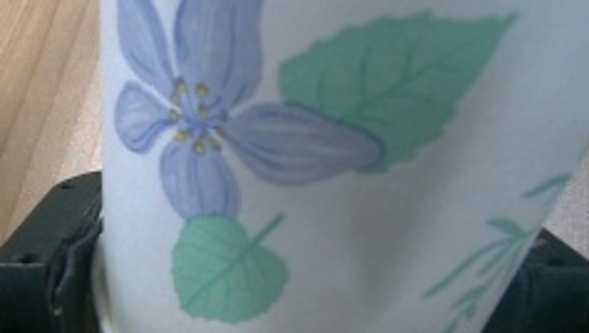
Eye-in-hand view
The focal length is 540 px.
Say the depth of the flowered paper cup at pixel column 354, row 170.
From where the picture was taken, the flowered paper cup at pixel column 354, row 170 is about 4.3cm away.
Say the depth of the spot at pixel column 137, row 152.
From where the picture was taken, the spot at pixel column 137, row 152 is about 4.8cm away.
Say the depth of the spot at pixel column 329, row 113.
From where the picture was taken, the spot at pixel column 329, row 113 is about 4.1cm away.
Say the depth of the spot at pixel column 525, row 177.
From where the picture was taken, the spot at pixel column 525, row 177 is about 4.8cm away.
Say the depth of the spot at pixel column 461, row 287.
From where the picture was taken, the spot at pixel column 461, row 287 is about 5.4cm away.
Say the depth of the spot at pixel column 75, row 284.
From where the picture was taken, the spot at pixel column 75, row 284 is about 6.7cm away.
